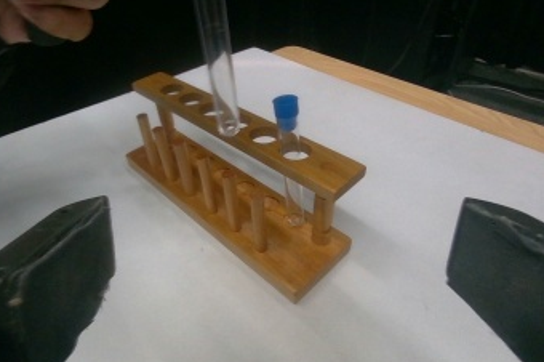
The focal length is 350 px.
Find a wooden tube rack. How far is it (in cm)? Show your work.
Location: (293, 253)
Endpoints: (210, 231), (263, 119)
Size in pixels = sqrt((263 - 210)^2 + (231 - 119)^2) = 124 px
Real size ≈ 10.0 cm
Distance from the camera = focal length * real size / size in pixels = 350 * 10.0 / 124 = 28.2 cm
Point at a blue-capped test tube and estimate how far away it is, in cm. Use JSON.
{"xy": [285, 103], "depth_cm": 21.8}
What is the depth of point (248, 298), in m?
0.252
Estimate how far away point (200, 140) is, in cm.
41.2
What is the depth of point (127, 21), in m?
1.138
